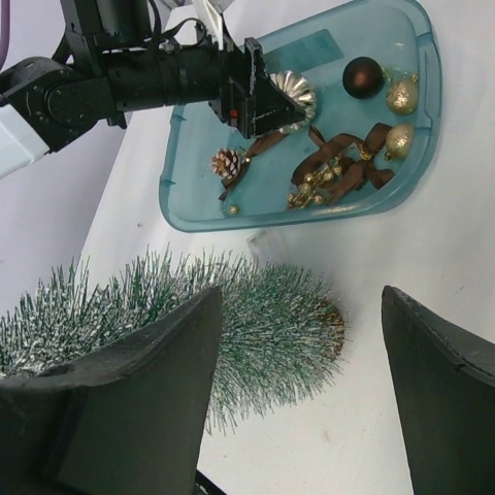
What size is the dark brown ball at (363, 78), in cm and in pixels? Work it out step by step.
True span ≈ 4.5 cm
Opposite edges: (363, 57), (363, 98)
Span in pixels = 98 − 57 = 41 px
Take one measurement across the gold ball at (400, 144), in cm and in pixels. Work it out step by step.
True span ≈ 3.5 cm
Opposite edges: (400, 125), (400, 158)
Span in pixels = 158 − 125 = 33 px
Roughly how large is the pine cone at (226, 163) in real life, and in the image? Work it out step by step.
True span ≈ 4.2 cm
Opposite edges: (216, 153), (237, 175)
Span in pixels = √((237 − 216)² + (175 − 153)²) = 30 px
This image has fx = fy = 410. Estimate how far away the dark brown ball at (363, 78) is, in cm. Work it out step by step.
Depth = focal length × true span ÷ span in pixels = 410 × 4.5 ÷ 41 = 45.0 cm
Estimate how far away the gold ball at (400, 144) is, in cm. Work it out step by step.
Depth = focal length × true span ÷ span in pixels = 410 × 3.5 ÷ 33 = 43.5 cm
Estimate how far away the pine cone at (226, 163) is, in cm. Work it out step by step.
Depth = focal length × true span ÷ span in pixels = 410 × 4.2 ÷ 30 = 57.4 cm
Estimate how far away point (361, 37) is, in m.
0.467
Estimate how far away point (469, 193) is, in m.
0.410
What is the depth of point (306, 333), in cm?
33.6
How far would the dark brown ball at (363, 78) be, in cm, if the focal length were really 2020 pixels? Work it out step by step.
Depth = focal length × true span ÷ span in pixels = 2020 × 4.5 ÷ 41 = 221.7 cm
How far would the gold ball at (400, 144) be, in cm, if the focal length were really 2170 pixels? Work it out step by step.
Depth = focal length × true span ÷ span in pixels = 2170 × 3.5 ÷ 33 = 230.2 cm
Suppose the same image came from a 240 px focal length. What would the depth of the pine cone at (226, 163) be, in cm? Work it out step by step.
Depth = focal length × true span ÷ span in pixels = 240 × 4.2 ÷ 30 = 33.6 cm
